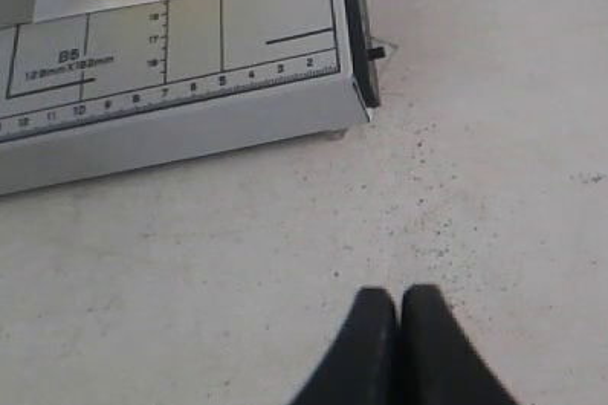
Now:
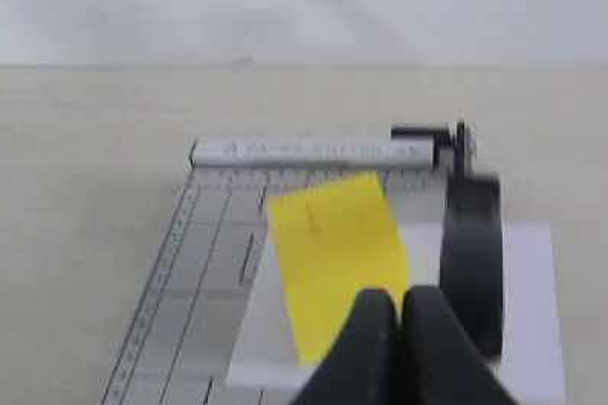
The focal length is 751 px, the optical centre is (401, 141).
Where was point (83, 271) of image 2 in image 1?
out of view
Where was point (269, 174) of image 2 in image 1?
out of view
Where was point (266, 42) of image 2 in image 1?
out of view
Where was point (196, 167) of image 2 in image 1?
out of view
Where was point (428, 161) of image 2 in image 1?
out of view
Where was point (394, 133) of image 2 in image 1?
out of view
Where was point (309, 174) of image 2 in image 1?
out of view
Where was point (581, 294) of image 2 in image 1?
out of view
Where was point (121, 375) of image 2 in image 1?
out of view
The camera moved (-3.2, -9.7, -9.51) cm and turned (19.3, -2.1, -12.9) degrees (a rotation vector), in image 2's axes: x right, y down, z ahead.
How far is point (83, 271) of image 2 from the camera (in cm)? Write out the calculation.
Same point in image 1: out of view, so can't triangulate
Depth by eye ≈ 48.4 cm
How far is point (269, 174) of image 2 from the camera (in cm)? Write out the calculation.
Same point in image 1: out of view, so can't triangulate
Depth by eye ≈ 48.5 cm
